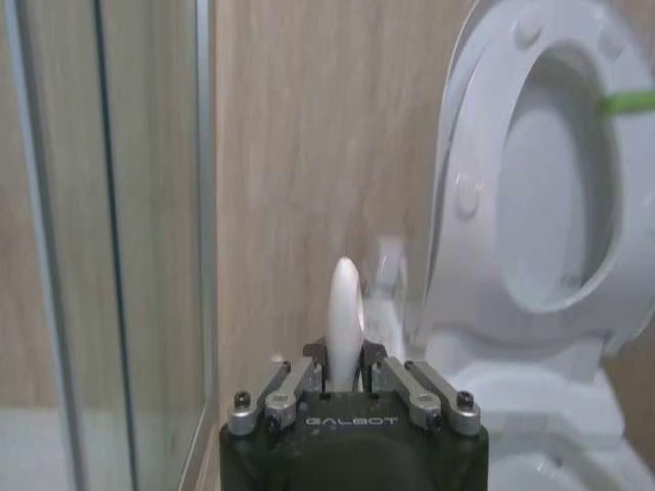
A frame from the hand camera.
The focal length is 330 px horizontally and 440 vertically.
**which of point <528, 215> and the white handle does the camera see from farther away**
Point <528, 215>.

